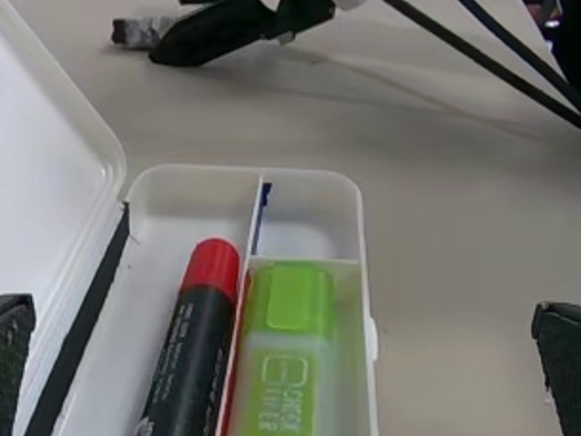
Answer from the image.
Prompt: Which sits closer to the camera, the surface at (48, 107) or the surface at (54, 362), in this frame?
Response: Looks like the surface at (54, 362).

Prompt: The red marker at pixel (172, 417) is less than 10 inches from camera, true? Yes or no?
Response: Yes.

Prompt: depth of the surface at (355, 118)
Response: Around 13.7 inches.

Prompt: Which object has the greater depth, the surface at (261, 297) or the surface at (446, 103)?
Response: That's the surface at (446, 103).

